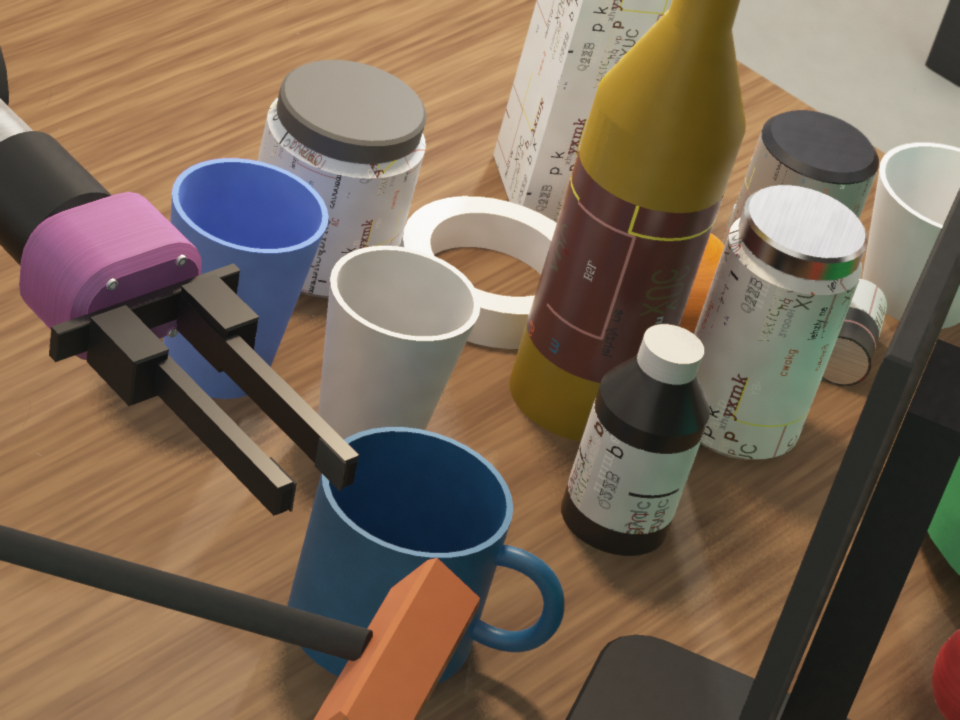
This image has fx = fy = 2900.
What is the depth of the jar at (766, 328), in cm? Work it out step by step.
Actual size ≈ 14.6 cm
Opposite edges: (719, 452), (819, 192)
Apparent size = √((819 - 719)² + (452 - 192)²) = 279 px
Depth = focal length · actual size / apparent size = 2900 · 14.6 / 279 = 151.8 cm
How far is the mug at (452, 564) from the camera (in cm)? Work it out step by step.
Actual size ≈ 12.6 cm
Opposite edges: (316, 494), (561, 621)
Apparent size = √((561 - 316)² + (621 - 494)²) = 276 px
Depth = focal length · actual size / apparent size = 2900 · 12.6 / 276 = 132.4 cm
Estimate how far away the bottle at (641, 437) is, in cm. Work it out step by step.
Actual size ≈ 12.2 cm
Opposite edges: (604, 551), (679, 327)
Apparent size = √((679 - 604)² + (551 - 327)²) = 236 px
Depth = focal length · actual size / apparent size = 2900 · 12.2 / 236 = 149.9 cm
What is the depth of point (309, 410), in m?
1.155
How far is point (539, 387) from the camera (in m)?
1.500
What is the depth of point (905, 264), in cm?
163.7
